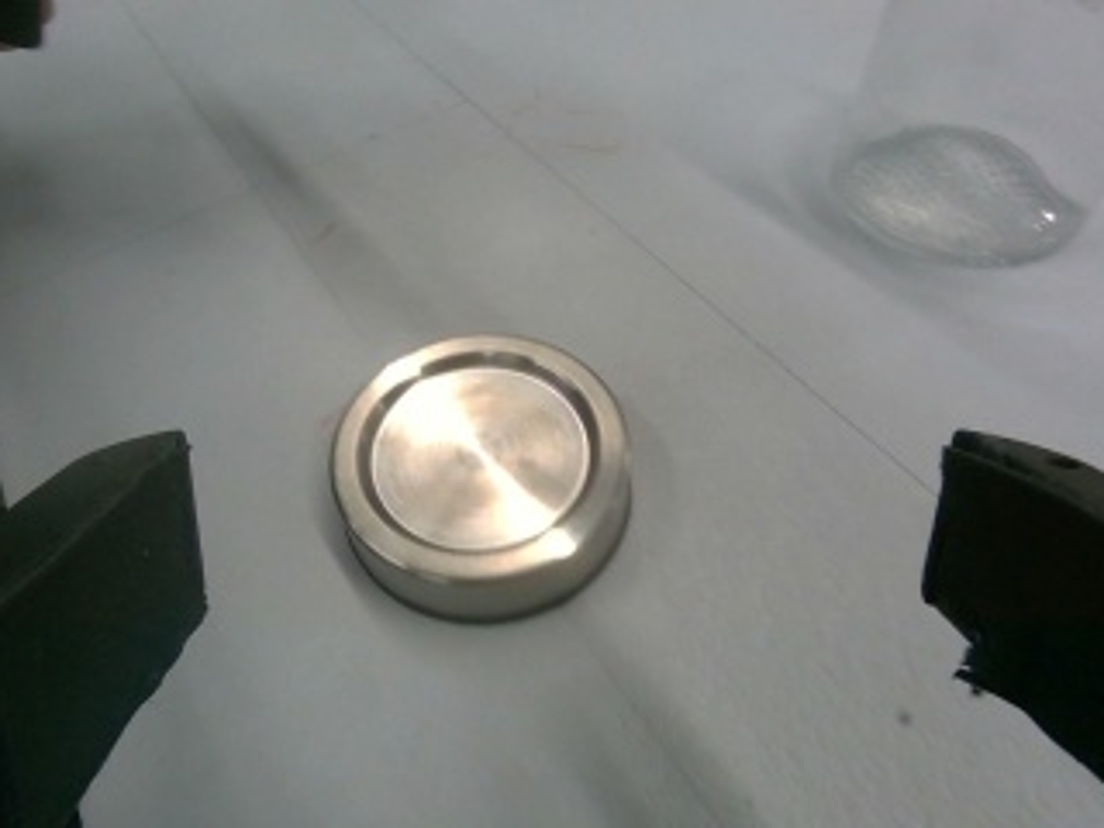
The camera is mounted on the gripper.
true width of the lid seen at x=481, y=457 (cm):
7
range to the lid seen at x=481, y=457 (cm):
18
